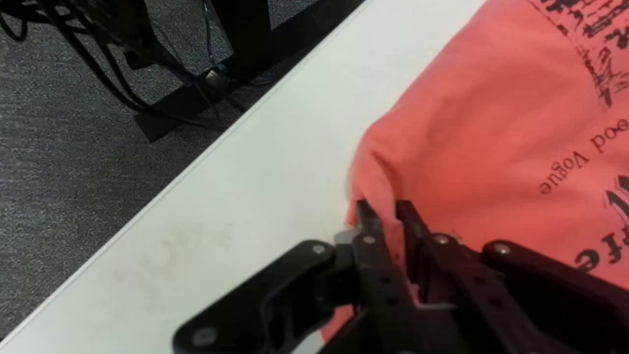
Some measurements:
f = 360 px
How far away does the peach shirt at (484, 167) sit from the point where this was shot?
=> 17.0 centimetres
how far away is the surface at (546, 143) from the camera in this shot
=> 17.1 centimetres
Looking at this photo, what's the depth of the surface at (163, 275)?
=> 18.0 centimetres
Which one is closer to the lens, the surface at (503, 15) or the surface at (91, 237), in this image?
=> the surface at (503, 15)
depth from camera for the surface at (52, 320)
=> 17.7 centimetres
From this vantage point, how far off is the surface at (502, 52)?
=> 16.4 centimetres
